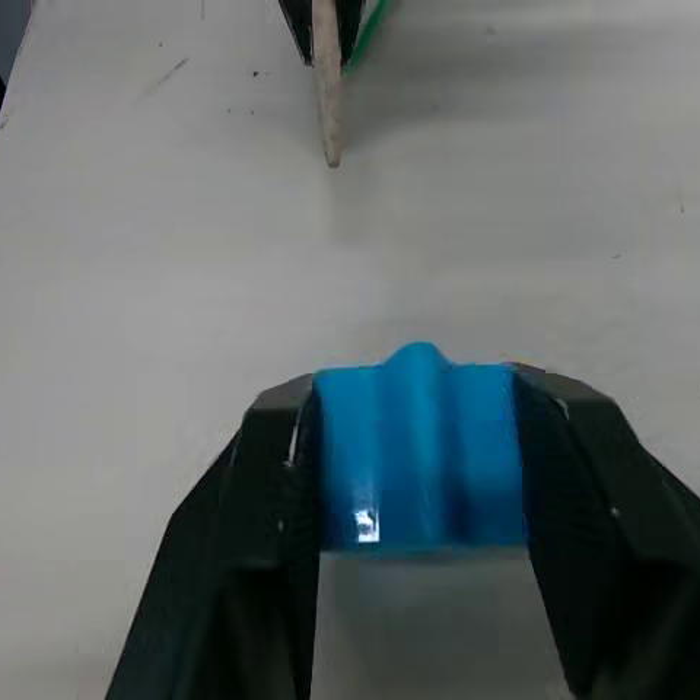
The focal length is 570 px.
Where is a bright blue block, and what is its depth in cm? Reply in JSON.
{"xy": [417, 446], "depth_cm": 8.2}
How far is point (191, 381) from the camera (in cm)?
11.7
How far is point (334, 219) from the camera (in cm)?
13.5
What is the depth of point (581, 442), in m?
0.07
